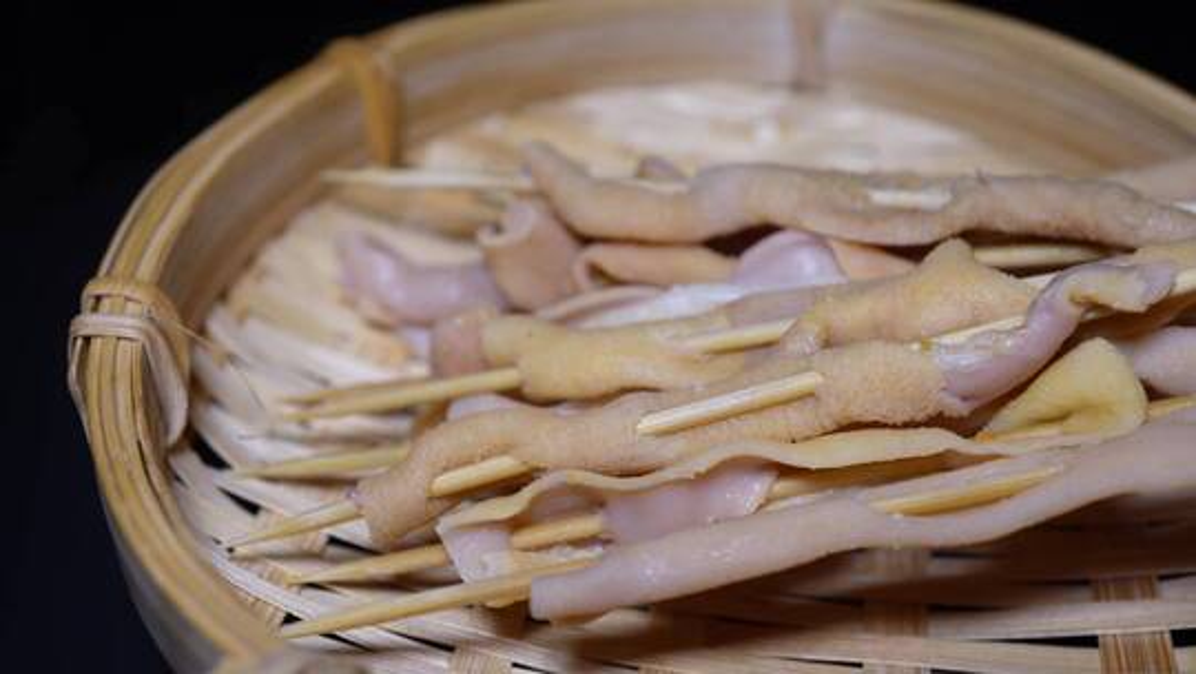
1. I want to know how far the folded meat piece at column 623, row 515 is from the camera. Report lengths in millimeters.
Depth: 289 mm.
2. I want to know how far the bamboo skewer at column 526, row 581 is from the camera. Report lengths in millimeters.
Depth: 275 mm.
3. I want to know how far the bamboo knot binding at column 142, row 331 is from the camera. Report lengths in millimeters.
Depth: 304 mm.
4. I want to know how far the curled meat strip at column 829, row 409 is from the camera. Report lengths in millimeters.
Depth: 281 mm.
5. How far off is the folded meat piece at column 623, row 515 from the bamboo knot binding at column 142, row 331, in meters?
About 0.082 m apart.
